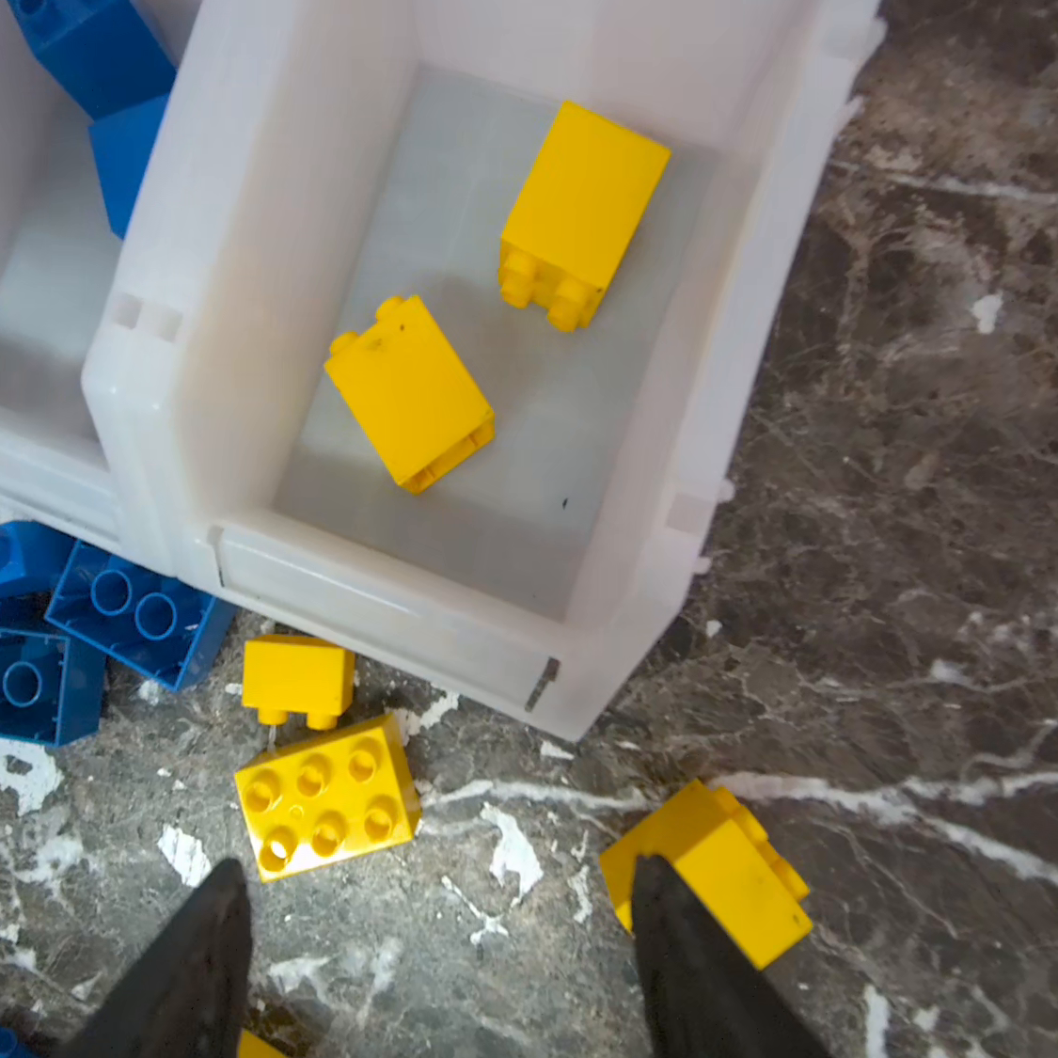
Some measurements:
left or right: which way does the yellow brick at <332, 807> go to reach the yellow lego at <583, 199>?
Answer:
right
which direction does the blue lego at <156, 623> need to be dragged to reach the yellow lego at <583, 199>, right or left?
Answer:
right
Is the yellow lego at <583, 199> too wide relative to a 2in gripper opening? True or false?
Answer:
false
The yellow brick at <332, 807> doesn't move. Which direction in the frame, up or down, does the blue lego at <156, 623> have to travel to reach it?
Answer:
down
